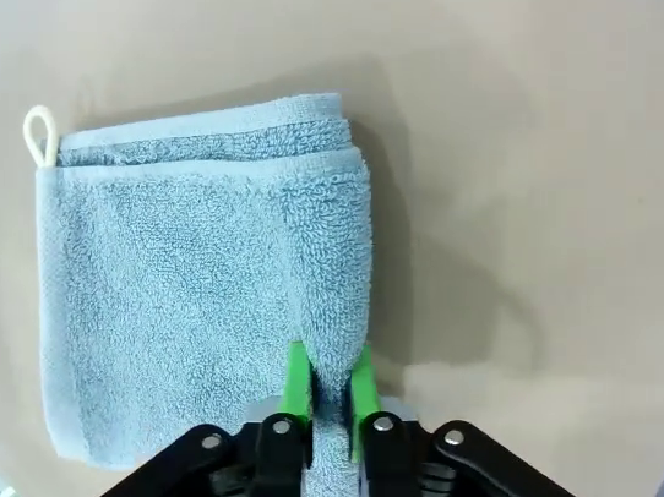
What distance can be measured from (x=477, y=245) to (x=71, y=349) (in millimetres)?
190

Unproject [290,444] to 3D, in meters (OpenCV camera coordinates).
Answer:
(-0.009, 0.045, 0.095)

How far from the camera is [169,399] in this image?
0.18 metres

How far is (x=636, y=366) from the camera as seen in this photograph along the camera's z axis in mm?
129

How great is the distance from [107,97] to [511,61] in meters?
0.18

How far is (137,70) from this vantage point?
0.582 ft

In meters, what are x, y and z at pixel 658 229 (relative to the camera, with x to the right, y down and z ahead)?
(0.106, -0.007, 0.117)

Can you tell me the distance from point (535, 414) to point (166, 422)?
161mm

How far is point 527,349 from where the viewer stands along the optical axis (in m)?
0.14

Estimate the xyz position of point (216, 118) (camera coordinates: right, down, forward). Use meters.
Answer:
(-0.040, -0.046, 0.147)

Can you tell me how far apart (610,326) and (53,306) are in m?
0.24

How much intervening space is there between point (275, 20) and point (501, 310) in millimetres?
132

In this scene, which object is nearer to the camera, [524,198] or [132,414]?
[524,198]

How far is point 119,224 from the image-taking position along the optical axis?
0.578ft

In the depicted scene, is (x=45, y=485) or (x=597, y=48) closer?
(x=597, y=48)

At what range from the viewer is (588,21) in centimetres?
11.0

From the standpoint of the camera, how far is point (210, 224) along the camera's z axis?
0.524 feet

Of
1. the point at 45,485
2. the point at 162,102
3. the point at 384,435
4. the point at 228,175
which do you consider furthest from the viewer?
the point at 45,485

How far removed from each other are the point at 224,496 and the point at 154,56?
0.17 m

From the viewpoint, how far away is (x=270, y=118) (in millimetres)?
135

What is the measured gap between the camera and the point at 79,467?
0.30 m

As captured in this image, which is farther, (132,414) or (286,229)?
(132,414)

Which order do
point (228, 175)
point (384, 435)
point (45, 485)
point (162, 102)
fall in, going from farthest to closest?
1. point (45, 485)
2. point (162, 102)
3. point (228, 175)
4. point (384, 435)
